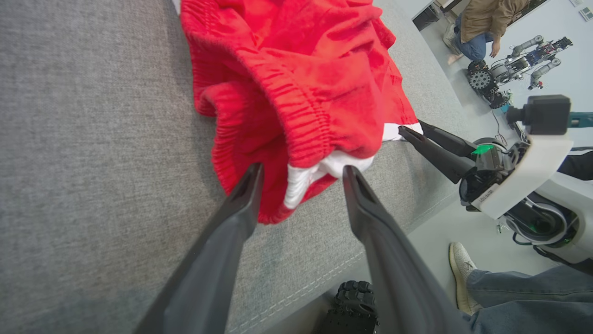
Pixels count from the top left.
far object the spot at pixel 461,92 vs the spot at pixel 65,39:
The spot at pixel 461,92
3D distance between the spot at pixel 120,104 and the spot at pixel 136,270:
7.3cm
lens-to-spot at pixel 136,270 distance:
9.1cm
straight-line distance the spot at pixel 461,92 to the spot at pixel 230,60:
243.2cm
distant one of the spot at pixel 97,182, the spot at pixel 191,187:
The spot at pixel 191,187
